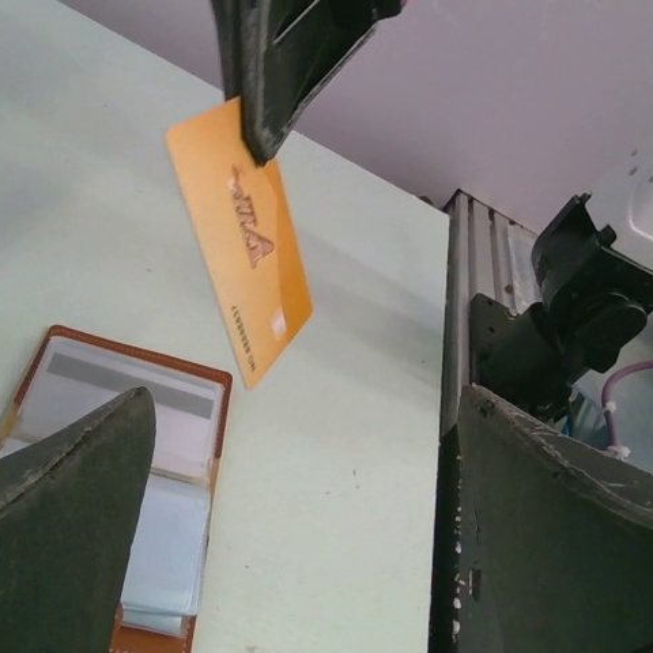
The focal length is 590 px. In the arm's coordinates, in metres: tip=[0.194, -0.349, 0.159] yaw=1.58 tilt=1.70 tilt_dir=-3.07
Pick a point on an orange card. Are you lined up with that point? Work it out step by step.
Orange card: at (230, 189)
Where the gripper would land, going straight down: (163, 610)
Gap right in the picture ≈ -0.031 m (measured parallel to the ground, though from here the point appears right of the landing spot)
Gap up in the picture ≈ 0.062 m
Picture right, in the arm's axes = (cos(yaw), sin(yaw)) = (cos(1.58), sin(1.58)) = (-0.009, 1.000)
Picture up, in the arm's axes = (-sin(yaw), cos(yaw)) = (-1.000, -0.009)
Move = gap right × picture right + gap up × picture up = -0.031 × (-0.009, 1.000) + 0.062 × (-1.000, -0.009) = (-0.062, -0.032) m
Goal = tip + move = (0.194, -0.349) + (-0.062, -0.032) = (0.132, -0.381) m
Length of the move = √((-0.062)² + (-0.032)²) = 0.070 m
Lined up (within 0.02 m)? 0.070 ≥ 0.02, so no
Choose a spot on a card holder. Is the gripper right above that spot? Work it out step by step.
Card holder: at (86, 367)
Where the gripper would land, going straight down: (163, 610)
Gap right in the picture ≈ -0.062 m
Gap up in the picture ≈ 0.110 m
Picture right, in the arm's axes = (cos(yaw), sin(yaw)) = (cos(1.58), sin(1.58)) = (-0.009, 1.000)
Picture up, in the arm's axes = (-sin(yaw), cos(yaw)) = (-1.000, -0.009)
Move = gap right × picture right + gap up × picture up = -0.062 × (-0.009, 1.000) + 0.110 × (-1.000, -0.009) = (-0.109, -0.063) m
Goal = tip + move = (0.194, -0.349) + (-0.109, -0.063) = (0.085, -0.412) m
Length of the move = √((-0.109)² + (-0.063)²) = 0.126 m
Lined up (within 0.02 m)? 0.126 ≥ 0.02, so no
